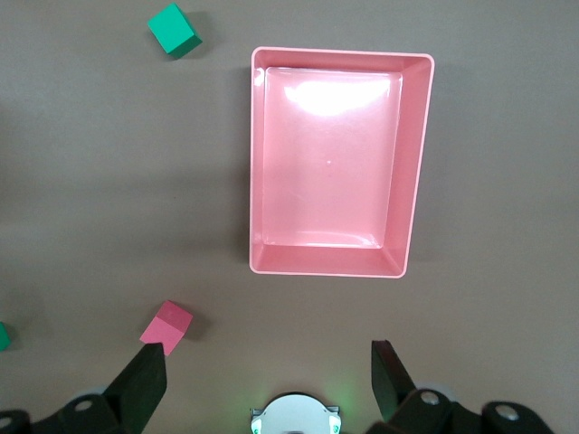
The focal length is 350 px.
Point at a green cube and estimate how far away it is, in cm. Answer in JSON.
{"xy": [169, 26], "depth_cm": 49.0}
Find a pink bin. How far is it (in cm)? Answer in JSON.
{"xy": [338, 117], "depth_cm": 56.7}
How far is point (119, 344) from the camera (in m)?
0.694
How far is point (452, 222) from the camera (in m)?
0.617
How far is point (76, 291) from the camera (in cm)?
66.2
